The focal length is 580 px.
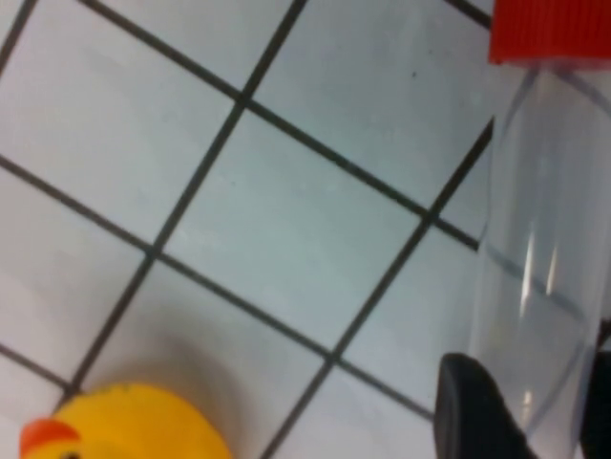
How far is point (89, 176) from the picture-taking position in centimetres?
13.5

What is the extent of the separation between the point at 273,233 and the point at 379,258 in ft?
0.084

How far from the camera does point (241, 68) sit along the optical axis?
0.421 feet

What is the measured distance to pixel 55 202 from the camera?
136 mm

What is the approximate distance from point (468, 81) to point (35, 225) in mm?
105

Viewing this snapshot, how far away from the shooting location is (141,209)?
5.33 inches

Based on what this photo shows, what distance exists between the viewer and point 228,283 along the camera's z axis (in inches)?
5.42

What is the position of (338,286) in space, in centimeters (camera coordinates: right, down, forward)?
(1.0, 1.2, 13.7)

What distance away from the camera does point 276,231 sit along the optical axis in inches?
5.32

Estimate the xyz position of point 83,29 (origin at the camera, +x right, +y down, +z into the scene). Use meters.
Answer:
(-0.047, -0.046, 0.129)

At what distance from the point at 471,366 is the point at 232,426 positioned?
6.7cm

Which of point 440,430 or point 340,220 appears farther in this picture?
point 340,220

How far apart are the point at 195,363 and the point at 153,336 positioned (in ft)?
0.040

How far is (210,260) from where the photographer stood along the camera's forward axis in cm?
13.7

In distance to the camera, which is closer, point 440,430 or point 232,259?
point 440,430

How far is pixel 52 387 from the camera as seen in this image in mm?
146

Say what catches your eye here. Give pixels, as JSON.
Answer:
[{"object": "test tube", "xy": [544, 240]}]
